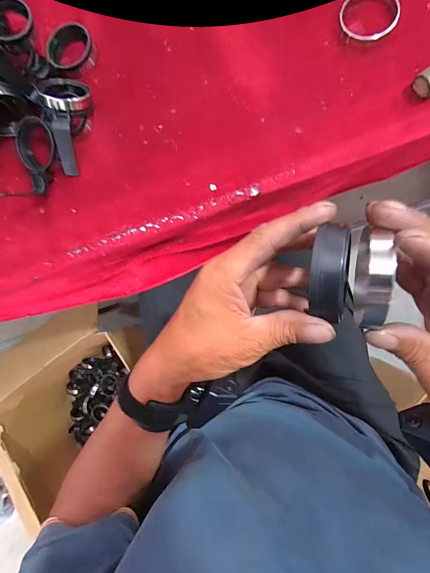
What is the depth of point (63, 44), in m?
0.411
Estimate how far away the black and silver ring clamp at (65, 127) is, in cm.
40.0
